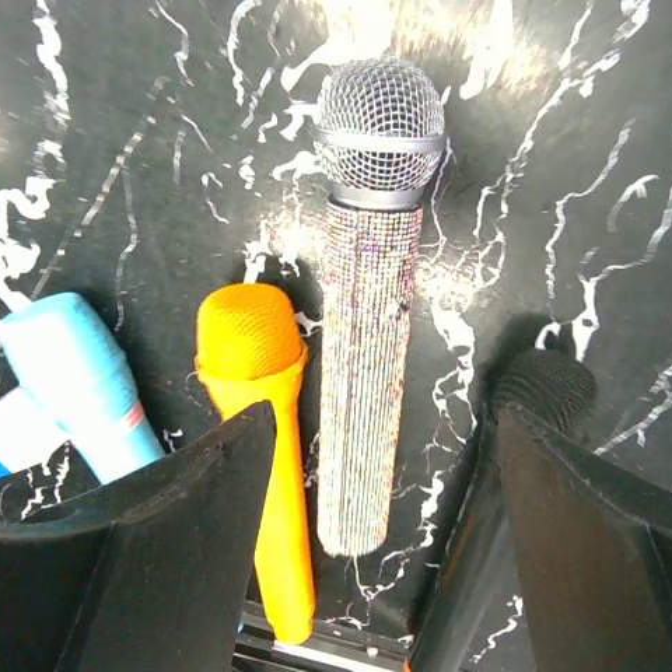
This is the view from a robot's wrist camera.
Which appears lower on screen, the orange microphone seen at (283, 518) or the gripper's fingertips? The orange microphone seen at (283, 518).
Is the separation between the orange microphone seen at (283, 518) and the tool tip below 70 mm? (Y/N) N.
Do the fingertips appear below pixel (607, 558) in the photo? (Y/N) N.
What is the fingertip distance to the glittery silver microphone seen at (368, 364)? Around 3.5 in.
